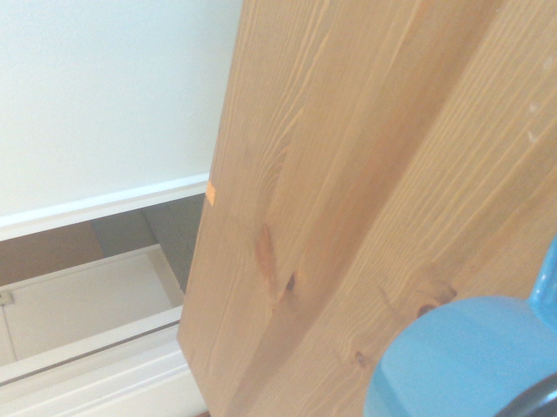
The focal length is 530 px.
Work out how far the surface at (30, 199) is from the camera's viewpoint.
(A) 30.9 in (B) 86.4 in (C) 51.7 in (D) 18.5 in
(A) 30.9 in
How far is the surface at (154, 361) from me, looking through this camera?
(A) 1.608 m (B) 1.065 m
(A) 1.608 m
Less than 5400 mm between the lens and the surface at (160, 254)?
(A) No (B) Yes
(B) Yes
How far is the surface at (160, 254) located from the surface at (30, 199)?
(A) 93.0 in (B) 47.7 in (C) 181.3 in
(A) 93.0 in
